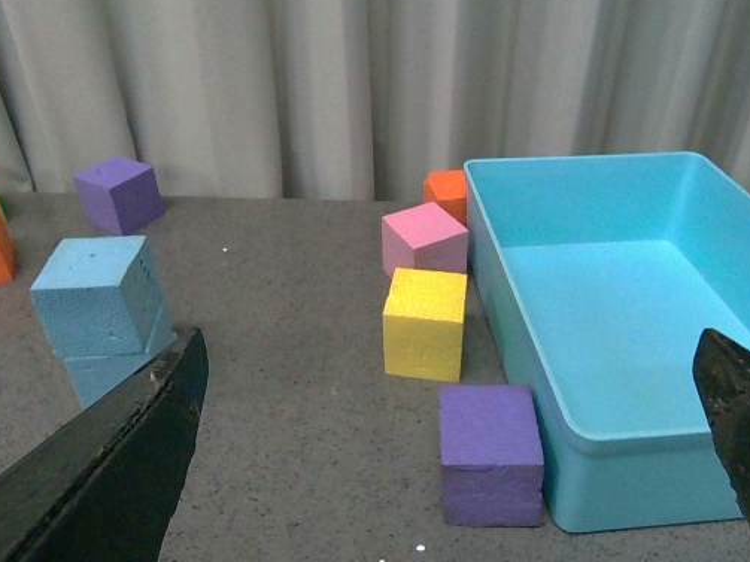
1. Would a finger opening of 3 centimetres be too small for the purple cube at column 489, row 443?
Yes
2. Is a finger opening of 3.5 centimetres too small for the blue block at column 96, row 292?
Yes
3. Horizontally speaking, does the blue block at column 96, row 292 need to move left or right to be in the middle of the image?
Right
